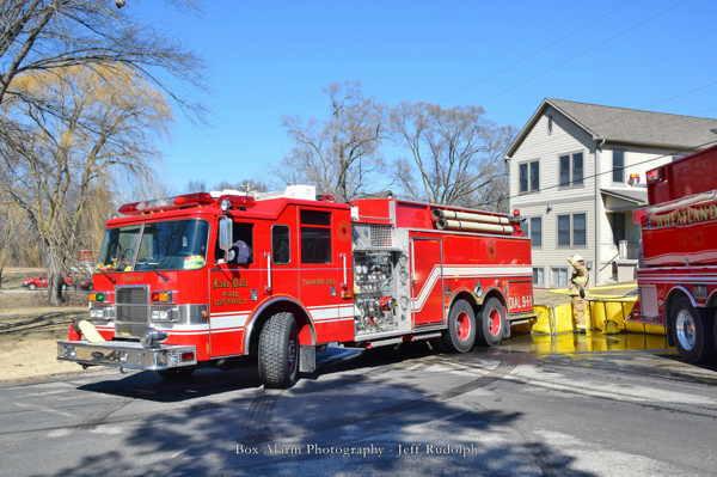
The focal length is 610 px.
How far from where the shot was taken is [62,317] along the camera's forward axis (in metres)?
17.7

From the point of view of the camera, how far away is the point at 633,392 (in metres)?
7.70

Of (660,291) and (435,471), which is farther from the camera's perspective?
(660,291)

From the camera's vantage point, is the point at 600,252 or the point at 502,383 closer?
the point at 502,383

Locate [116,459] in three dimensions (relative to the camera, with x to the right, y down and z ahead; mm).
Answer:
(-2093, 1912, 5293)

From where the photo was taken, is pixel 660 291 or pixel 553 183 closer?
pixel 660 291

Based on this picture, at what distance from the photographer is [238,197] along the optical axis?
8031 millimetres

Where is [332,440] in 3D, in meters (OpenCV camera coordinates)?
(-0.24, 1.89, 5.73)

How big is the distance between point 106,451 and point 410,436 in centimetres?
278

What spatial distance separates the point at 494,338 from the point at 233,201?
6.97 m

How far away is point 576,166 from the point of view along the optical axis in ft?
95.7

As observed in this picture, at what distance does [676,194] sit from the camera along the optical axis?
1081 cm

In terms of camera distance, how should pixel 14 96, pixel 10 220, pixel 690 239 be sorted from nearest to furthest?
pixel 690 239
pixel 14 96
pixel 10 220

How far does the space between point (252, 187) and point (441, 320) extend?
4266 mm

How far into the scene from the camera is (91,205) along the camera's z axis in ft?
61.1

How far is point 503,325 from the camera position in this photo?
13016mm

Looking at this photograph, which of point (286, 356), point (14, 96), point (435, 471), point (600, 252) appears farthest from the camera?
point (600, 252)

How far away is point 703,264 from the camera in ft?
32.0

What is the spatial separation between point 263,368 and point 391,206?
4.01 meters

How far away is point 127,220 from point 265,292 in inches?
87.9

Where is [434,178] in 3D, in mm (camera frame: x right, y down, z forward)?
(5895, -4641, 47531)

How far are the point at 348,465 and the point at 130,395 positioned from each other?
4.39 meters

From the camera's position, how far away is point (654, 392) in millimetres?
7672
